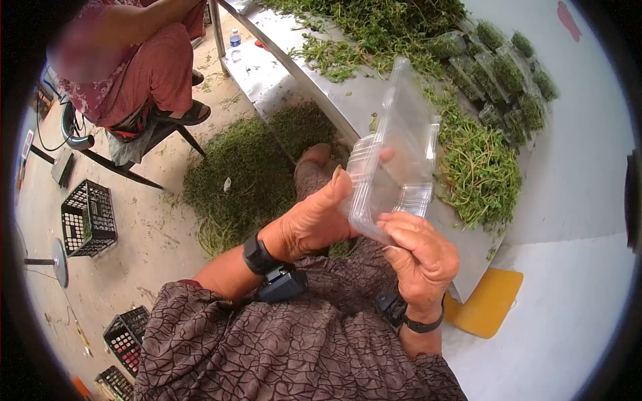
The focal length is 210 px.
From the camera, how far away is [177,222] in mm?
843

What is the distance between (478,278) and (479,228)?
0.102m

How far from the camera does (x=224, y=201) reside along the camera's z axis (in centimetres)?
87.4

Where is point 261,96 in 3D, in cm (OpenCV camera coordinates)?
(-32.4, -50.6, 86.1)

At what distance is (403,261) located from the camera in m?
0.185

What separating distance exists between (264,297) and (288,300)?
0.034m

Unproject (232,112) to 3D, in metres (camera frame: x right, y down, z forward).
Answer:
(-0.541, -0.496, 0.985)

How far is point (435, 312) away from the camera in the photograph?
0.652 ft

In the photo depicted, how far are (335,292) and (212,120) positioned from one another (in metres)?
1.102

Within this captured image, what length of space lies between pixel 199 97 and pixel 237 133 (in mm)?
457

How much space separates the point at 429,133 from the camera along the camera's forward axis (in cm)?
26.6

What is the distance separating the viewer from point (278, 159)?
2.903 ft

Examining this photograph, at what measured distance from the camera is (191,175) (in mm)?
878

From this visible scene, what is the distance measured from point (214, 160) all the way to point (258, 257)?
2.902 feet

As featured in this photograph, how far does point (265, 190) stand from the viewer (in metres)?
0.891

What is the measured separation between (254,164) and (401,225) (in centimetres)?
82.3

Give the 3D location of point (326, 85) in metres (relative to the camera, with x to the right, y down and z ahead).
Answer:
(-0.003, -0.182, 0.287)

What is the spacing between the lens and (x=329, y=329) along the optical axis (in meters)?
0.220
